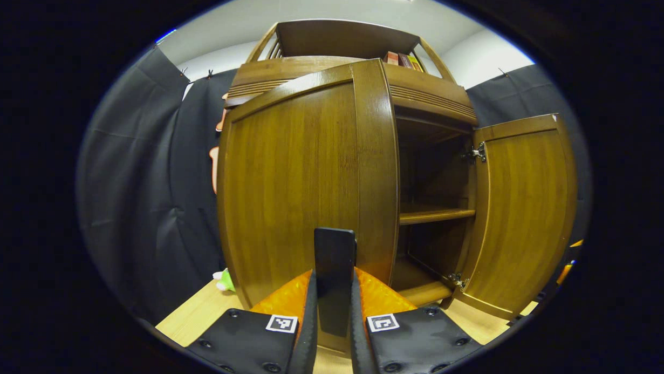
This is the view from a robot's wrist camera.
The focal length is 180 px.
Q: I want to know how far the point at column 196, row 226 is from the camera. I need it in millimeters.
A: 734 millimeters
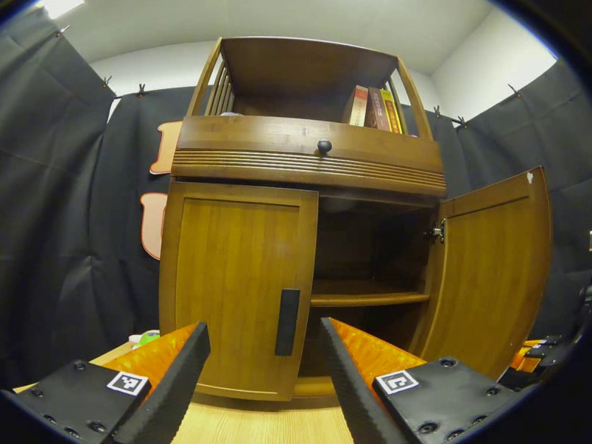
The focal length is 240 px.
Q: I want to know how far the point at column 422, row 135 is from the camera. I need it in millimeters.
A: 129 millimeters
